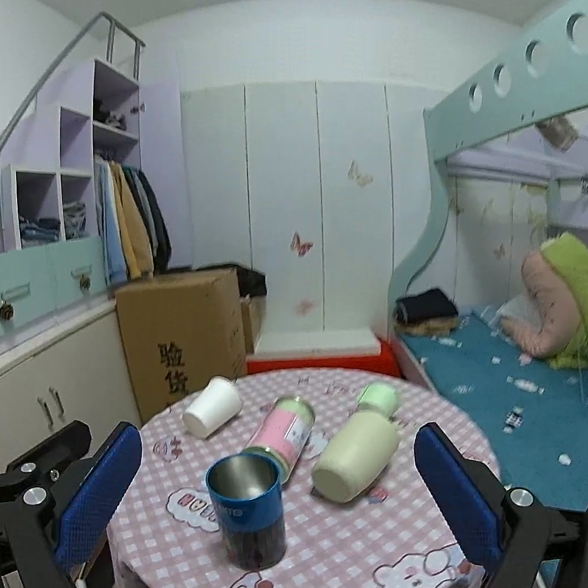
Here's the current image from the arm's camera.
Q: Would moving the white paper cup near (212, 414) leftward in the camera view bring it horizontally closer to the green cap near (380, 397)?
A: no
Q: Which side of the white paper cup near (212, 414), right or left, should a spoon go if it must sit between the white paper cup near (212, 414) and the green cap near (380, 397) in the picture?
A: right
